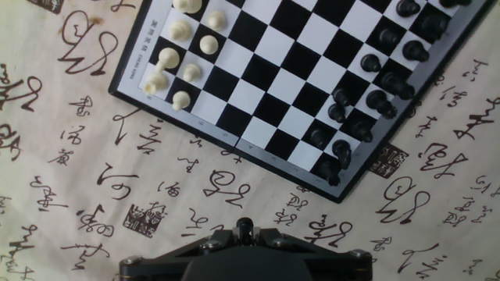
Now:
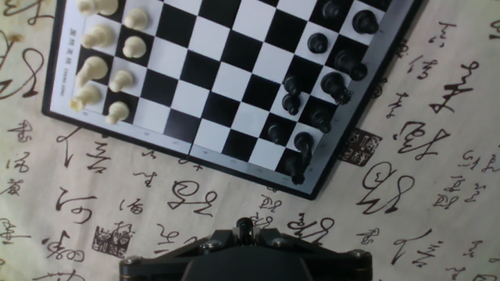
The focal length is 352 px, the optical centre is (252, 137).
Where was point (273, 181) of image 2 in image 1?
[306, 181]
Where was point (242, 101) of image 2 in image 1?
[292, 105]
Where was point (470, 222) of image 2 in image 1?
[473, 242]
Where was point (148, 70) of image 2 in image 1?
[215, 67]
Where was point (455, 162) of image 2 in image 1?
[469, 185]
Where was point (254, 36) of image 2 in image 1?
[314, 49]
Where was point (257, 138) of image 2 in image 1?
[299, 140]
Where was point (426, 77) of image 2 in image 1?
[455, 106]
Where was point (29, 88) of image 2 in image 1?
[98, 68]
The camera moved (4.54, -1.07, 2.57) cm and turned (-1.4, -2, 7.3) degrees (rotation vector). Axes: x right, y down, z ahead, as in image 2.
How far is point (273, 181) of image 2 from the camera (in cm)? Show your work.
Same point in image 1: (306, 181)
Lens distortion: small
With the camera's turn undone = (306, 181) rotated by (1.4, 2, -7.3) degrees = (323, 165)
Parallax in x = 323 - 273 = 50 px
Pixels from centre = 323 - 252 = 71 px
Depth = (focal length × move right - pixels from centre × move ahead) / parallax = (352 × 4.54 - 71 × 2.57) / 50 = (1598.08 - 182.47) / 50 = 1415.61 / 50 = 28.3 cm
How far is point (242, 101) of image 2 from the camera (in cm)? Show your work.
Same point in image 1: (292, 105)
Lens distortion: small
With the camera's turn undone = (292, 105) rotated by (1.4, 2, -7.3) degrees = (300, 91)
Parallax in x = 300 - 242 = 58 px
Pixels from centre = 300 - 252 = 48 px
Depth = (focal length × move right - pixels from centre × move ahead) / parallax = (352 × 4.54 - 48 × 2.57) / 58 = (1598.08 - 123.36) / 58 = 1474.72 / 58 = 25.4 cm
